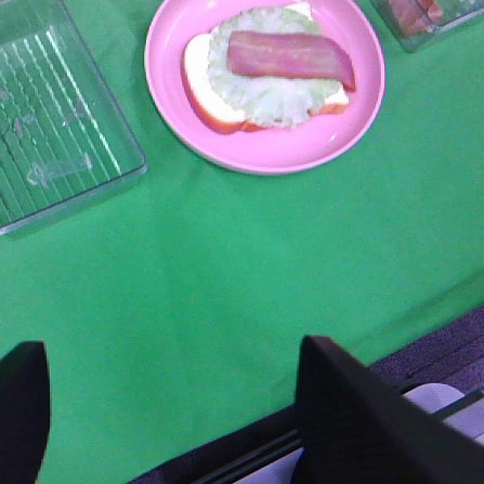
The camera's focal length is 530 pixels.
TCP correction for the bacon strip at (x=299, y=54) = Right by 11.8 cm / up by 5.4 cm.
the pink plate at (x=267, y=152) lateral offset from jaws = Right by 9.0 cm.
